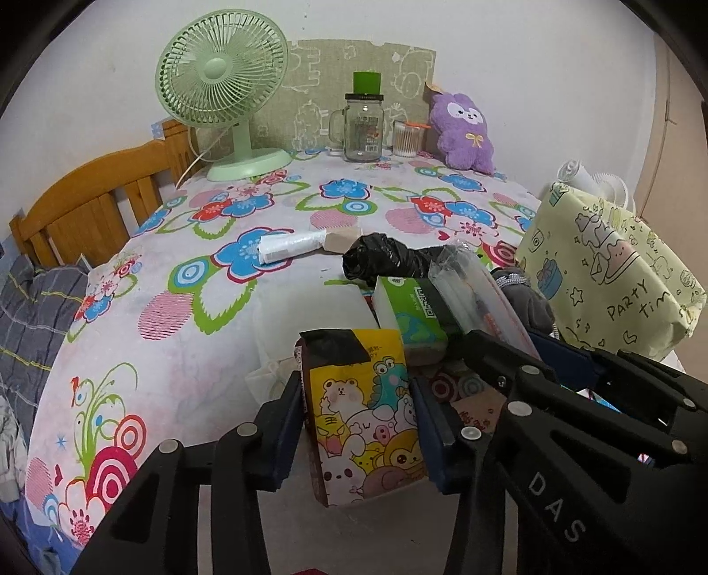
From where this photo was taken, how far away is the point at <530, 216>?
34.7 cm
Could you estimate how far the point at <474, 121> is from the camera?
44.5 cm
Nearer to camera: the point at <390, 97>, or the point at <541, 469>?
the point at <541, 469>
